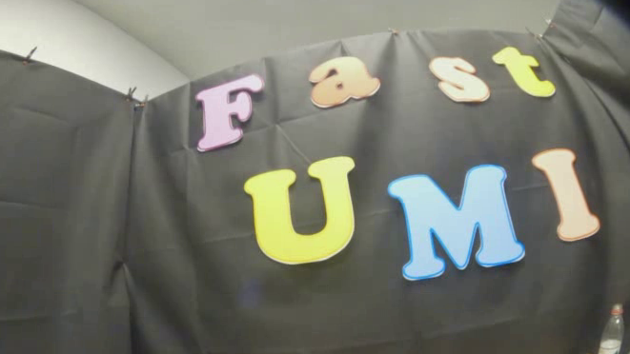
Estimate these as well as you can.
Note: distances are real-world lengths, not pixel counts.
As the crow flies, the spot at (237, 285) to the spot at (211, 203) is 34 cm.
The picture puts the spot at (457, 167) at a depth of 88 cm.
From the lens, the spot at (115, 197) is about 104 cm away.
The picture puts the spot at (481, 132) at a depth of 91 cm.
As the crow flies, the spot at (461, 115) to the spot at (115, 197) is 133 cm.
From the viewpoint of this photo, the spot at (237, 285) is 85 cm away.
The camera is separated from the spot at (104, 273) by 85 cm.
